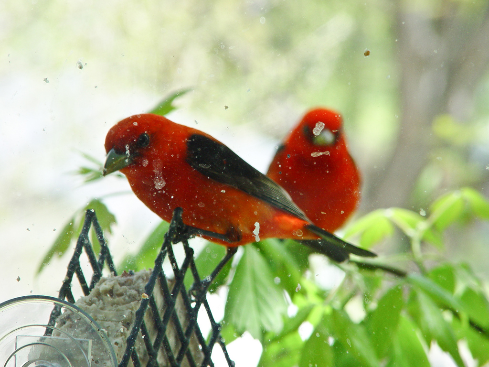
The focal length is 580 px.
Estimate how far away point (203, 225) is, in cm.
31.9
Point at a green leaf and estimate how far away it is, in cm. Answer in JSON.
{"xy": [255, 297], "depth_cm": 35.8}
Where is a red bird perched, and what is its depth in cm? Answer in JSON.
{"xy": [207, 184], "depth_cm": 31.6}
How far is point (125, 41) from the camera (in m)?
0.387
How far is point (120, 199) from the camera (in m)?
0.365
